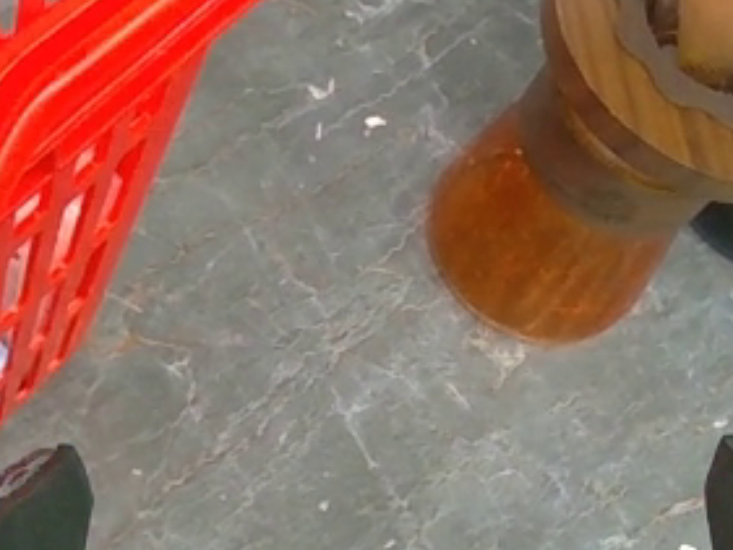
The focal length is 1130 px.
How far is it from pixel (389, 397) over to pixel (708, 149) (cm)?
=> About 15.3 centimetres apart.
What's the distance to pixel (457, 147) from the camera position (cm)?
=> The depth is 45.4 centimetres.
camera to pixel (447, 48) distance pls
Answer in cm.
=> Its depth is about 47.3 centimetres.
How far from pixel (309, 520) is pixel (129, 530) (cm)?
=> They're about 5.9 centimetres apart.
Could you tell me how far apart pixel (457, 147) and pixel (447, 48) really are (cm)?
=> I get 4.7 centimetres.
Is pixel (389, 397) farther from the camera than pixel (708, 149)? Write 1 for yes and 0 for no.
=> 1
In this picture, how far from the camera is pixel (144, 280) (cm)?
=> I'd say 39.9 centimetres.
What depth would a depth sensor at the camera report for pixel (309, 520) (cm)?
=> Somewhere near 37.6 centimetres.
